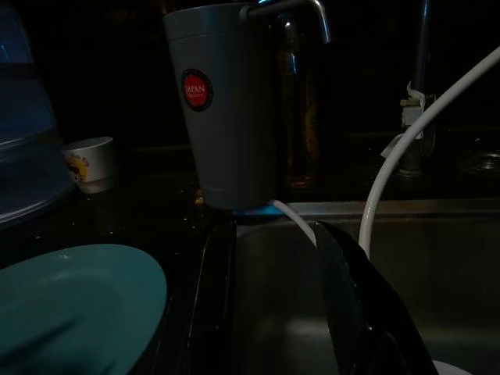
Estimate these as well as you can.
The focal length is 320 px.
Give me the width of the cup near x=91, y=163, please.
a: 2.0 centimeters b: 14.2 centimeters c: 7.4 centimeters d: 3.8 centimeters

c

Of the two, the white hose near x=492, y=58 and the cup near x=91, y=163, which one is farther back?
a: the cup b: the white hose

a

